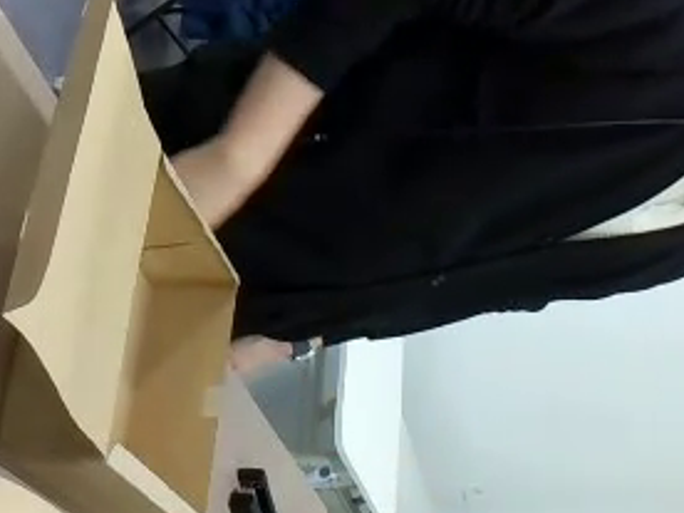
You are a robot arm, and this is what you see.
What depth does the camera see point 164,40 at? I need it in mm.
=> 2717 mm or so.
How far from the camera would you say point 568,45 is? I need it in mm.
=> The depth is 847 mm.
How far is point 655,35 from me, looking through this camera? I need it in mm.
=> Roughly 830 mm.
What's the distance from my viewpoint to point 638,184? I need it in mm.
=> About 894 mm.
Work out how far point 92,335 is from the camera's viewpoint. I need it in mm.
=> Looks like 492 mm.
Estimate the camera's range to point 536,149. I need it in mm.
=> 880 mm, roughly.
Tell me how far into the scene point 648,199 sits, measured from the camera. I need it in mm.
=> Roughly 906 mm.
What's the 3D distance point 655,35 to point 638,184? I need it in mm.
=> I'd say 154 mm.
